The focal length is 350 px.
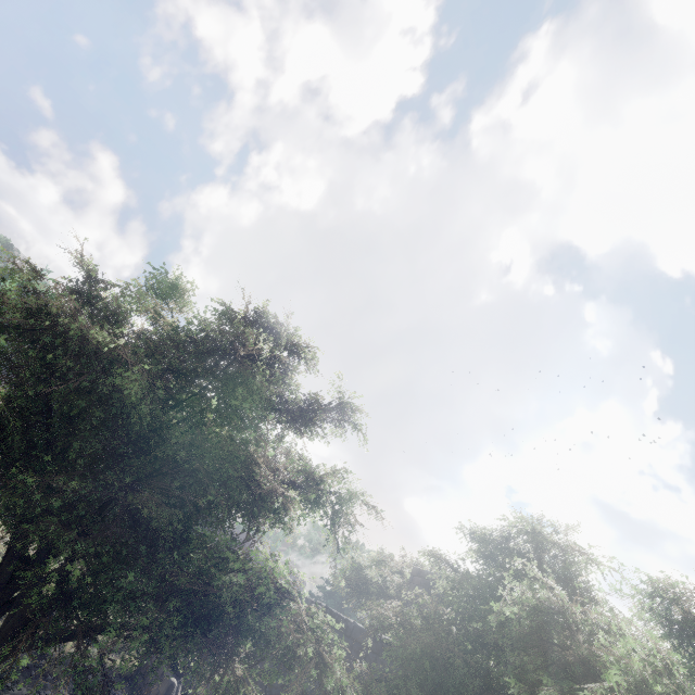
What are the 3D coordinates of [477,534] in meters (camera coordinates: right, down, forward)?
(2.98, 4.30, 7.97)

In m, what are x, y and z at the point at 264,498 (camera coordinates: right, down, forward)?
(-1.13, 2.06, 4.72)

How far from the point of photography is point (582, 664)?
308 centimetres

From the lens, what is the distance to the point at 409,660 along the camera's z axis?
5848 millimetres

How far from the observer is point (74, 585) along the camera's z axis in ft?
11.1

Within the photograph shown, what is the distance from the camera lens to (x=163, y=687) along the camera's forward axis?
9.75m

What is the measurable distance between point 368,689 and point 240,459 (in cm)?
432

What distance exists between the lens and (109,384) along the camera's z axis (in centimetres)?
461

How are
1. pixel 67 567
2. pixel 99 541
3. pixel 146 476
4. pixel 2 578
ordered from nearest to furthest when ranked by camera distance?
pixel 67 567
pixel 99 541
pixel 146 476
pixel 2 578

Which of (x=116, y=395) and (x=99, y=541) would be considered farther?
(x=116, y=395)

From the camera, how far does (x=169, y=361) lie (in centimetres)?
732

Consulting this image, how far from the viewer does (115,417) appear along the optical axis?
506 cm

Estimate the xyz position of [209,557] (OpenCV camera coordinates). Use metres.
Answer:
(-1.76, 2.67, 4.42)

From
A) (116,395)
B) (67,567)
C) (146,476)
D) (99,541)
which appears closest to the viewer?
(67,567)

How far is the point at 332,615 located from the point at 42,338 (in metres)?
10.6

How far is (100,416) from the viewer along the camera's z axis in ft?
16.3

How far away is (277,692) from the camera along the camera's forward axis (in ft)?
29.5

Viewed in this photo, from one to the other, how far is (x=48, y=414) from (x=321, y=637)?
4.97m

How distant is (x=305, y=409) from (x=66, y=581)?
4.27 m

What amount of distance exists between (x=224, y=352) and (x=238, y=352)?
0.26m

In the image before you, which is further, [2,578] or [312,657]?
[2,578]

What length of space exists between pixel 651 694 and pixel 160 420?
6.17 metres

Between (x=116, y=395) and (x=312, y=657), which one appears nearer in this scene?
(x=312, y=657)
